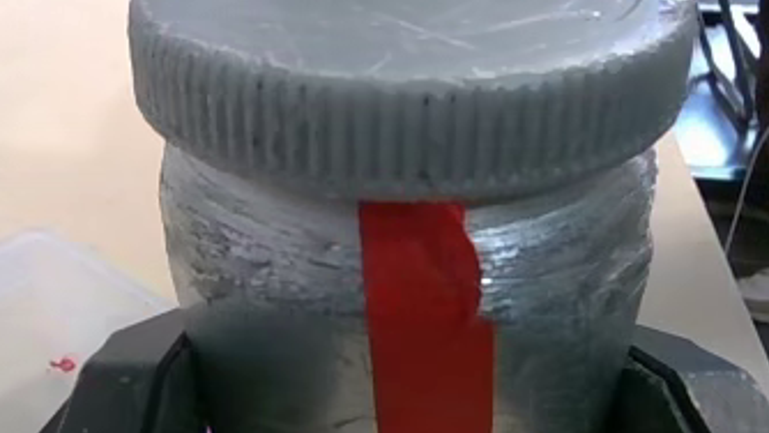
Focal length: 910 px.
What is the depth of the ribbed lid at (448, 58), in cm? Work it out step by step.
Physical span ≈ 4.2 cm
Edge pixels: (134, 58), (689, 58)
Apparent span = 689 - 134 = 555 px
Depth = focal length * physical span / apparent span = 910 * 4.2 / 555 = 6.9 cm
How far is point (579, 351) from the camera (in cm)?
7.3
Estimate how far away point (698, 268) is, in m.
0.347
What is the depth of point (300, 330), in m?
0.071
